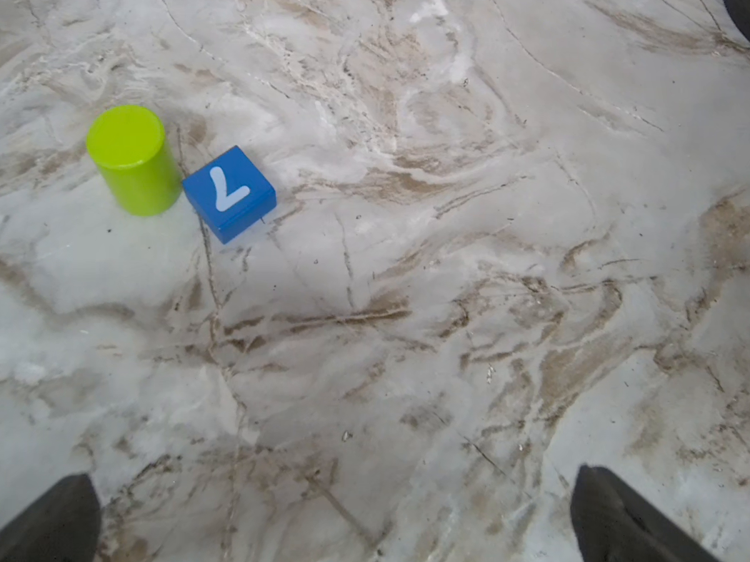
If a wipe transition reveals the image starting from the right edge, is the gripper revealed before or after the lime green cylinder at (126, 140)?
1: before
2: after
=> 1
If this photo were cut into a left photo and a right photo, which one, left or right, would the dark blue block at (230, 191) mostly fit into?
1: left
2: right
=> 1
